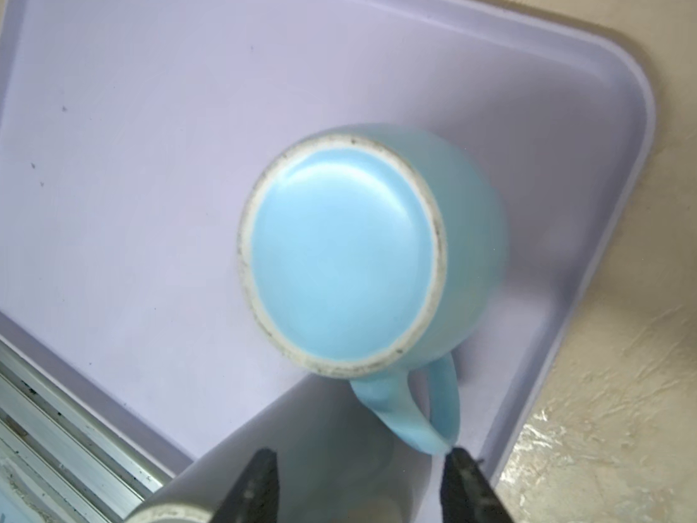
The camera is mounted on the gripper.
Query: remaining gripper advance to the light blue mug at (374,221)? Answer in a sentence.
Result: The forward distance from the fingertips along the gripper's axis to the light blue mug at (374,221) is 31 millimetres.
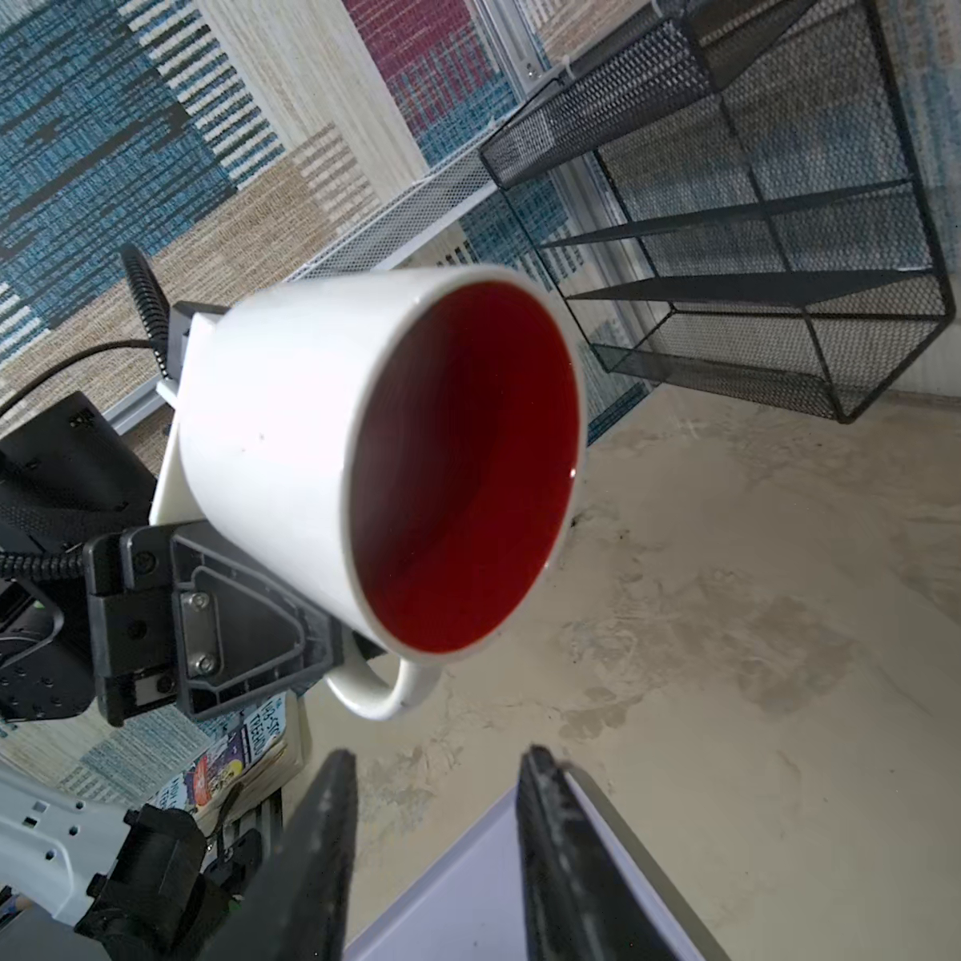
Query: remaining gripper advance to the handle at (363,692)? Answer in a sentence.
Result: The forward distance from the fingertips along the gripper's axis to the handle at (363,692) is 54 millimetres.
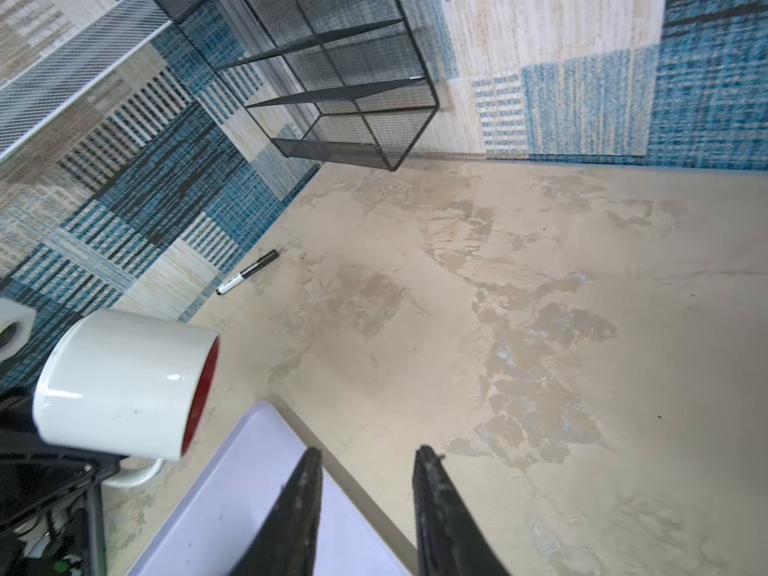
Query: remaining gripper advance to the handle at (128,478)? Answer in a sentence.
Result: The forward distance from the fingertips along the gripper's axis to the handle at (128,478) is 90 millimetres.
